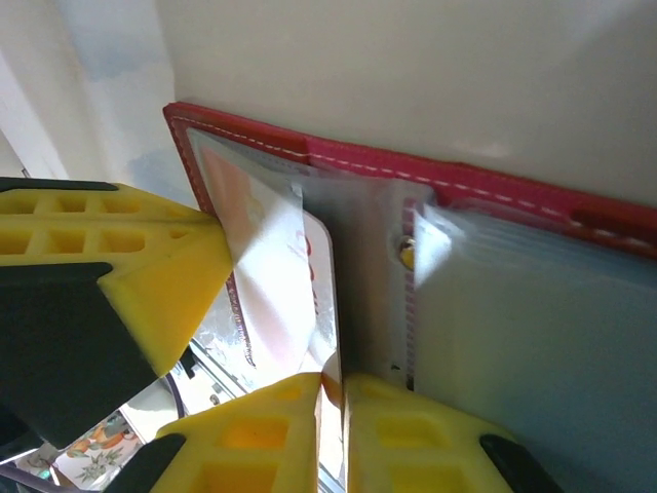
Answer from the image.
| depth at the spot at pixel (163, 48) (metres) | 0.097 |
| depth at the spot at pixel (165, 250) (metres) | 0.099 |
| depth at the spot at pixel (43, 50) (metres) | 0.174 |
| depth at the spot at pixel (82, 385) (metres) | 0.095 |
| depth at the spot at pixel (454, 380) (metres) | 0.070 |
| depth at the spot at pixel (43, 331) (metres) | 0.084 |
